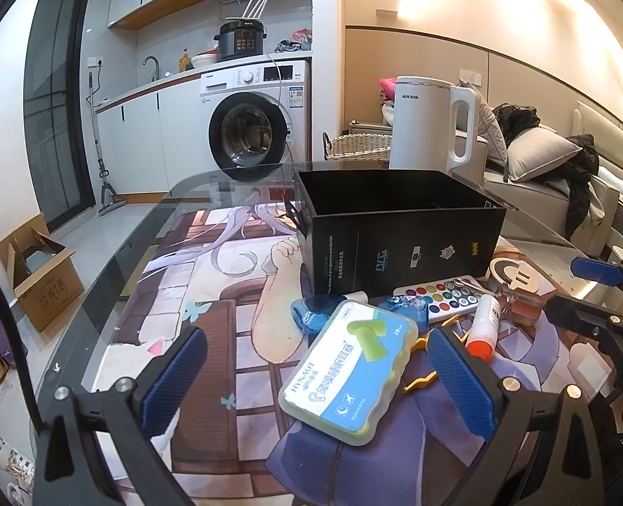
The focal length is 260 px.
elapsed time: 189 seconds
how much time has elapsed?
189 seconds
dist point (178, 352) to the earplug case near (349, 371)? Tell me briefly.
Best guess: 0.084 metres.
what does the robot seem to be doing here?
probably picking up small items from the table
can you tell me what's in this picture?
robot grippers with blue pads reach over a glass table holding a black box, a white kettle and some small items, with a washing machine and a sofa in the background.
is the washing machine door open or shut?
shut
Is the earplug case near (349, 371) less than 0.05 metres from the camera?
no
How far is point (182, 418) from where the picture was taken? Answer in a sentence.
The camera is 0.115 metres from point (182, 418).
